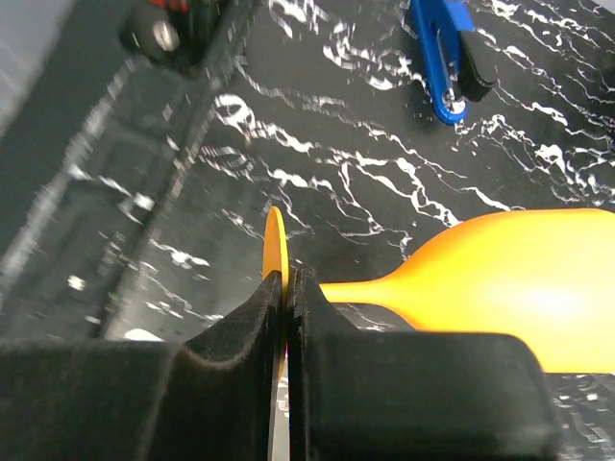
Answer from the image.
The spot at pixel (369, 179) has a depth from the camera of 0.353 m.
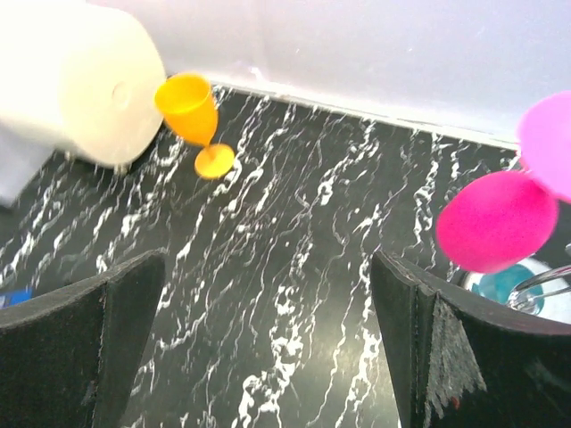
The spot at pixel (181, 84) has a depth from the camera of 0.534 m.
